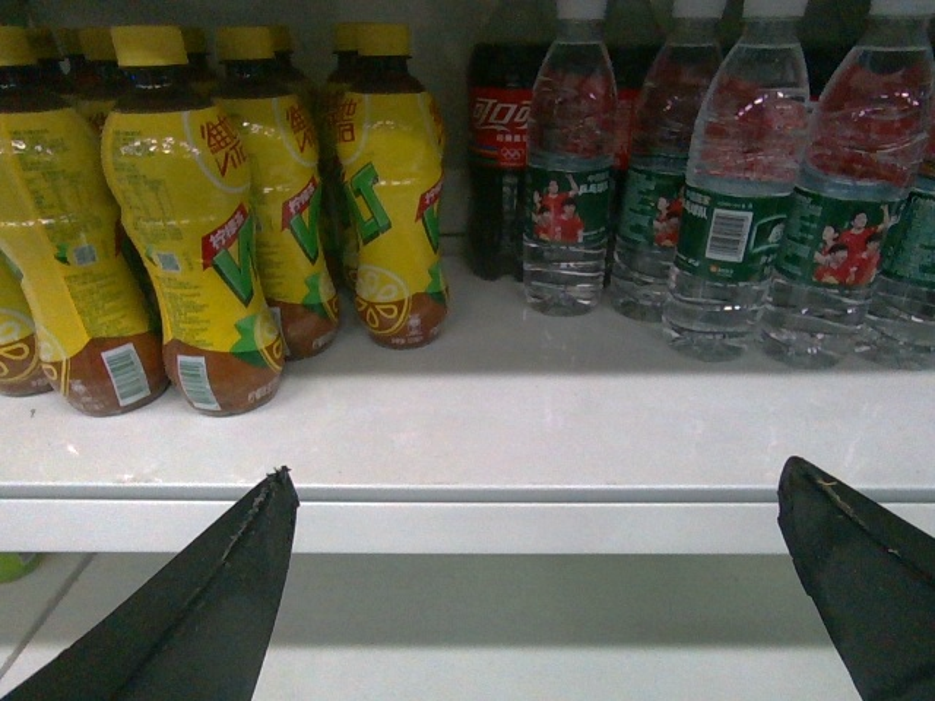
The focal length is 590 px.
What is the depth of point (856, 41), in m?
0.33
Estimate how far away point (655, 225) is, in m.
0.42
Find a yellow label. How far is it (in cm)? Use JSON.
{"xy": [177, 168], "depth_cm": 27.3}
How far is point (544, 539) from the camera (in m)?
0.30
